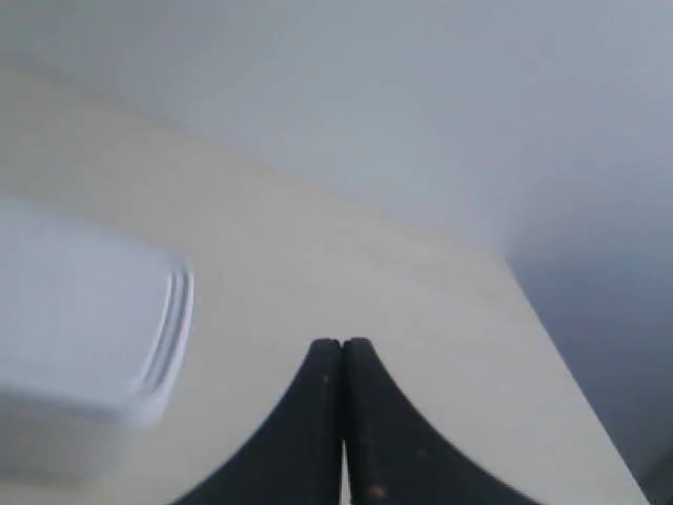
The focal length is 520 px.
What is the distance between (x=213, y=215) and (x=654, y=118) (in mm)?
573

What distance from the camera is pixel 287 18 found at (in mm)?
599

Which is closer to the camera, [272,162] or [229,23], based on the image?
[229,23]

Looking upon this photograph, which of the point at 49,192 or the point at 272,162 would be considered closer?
the point at 49,192

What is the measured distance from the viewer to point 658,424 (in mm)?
1035

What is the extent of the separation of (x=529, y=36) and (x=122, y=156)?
0.48 m

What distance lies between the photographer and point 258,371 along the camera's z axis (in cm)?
39.9

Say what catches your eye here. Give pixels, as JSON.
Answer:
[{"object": "container", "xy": [85, 327]}]

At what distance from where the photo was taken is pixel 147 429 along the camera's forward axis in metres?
0.32

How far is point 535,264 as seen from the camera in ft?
2.65

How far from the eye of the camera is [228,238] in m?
0.53

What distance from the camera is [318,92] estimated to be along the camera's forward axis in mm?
648

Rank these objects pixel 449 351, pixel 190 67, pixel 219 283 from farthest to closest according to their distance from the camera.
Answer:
pixel 190 67 > pixel 449 351 > pixel 219 283

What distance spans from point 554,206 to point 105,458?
658 mm

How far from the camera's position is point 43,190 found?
462 mm

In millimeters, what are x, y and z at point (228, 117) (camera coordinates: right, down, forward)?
(-136, -147, 663)

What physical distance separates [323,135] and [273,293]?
271 millimetres

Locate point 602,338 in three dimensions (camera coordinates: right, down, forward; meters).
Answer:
(0.459, 0.181, 0.900)
